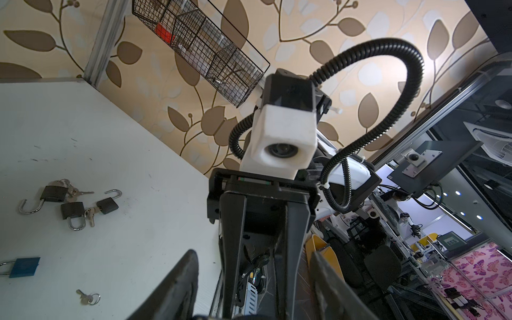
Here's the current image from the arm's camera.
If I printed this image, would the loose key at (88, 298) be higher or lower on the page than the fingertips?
lower
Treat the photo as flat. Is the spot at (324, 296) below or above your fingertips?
below
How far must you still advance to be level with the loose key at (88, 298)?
0.113 m
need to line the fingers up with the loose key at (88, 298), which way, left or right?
left
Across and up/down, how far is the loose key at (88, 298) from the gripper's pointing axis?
left: 0.280 m and down: 0.242 m
